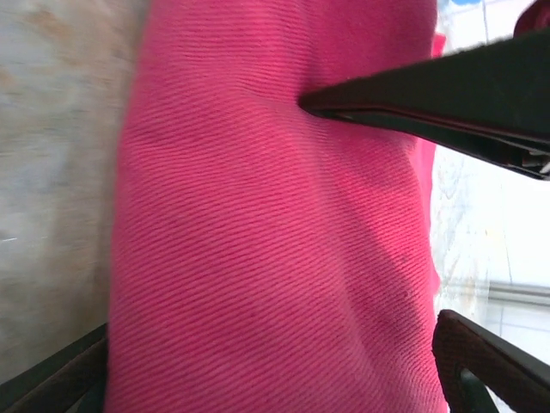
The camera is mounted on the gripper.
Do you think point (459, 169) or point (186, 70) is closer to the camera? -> point (186, 70)
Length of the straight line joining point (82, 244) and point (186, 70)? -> 5.4 cm
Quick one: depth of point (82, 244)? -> 9.0 cm
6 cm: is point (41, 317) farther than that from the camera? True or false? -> true
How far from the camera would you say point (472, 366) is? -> 7.6 cm
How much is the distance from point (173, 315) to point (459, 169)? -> 48.0 cm
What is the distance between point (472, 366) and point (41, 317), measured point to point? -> 10.3 cm
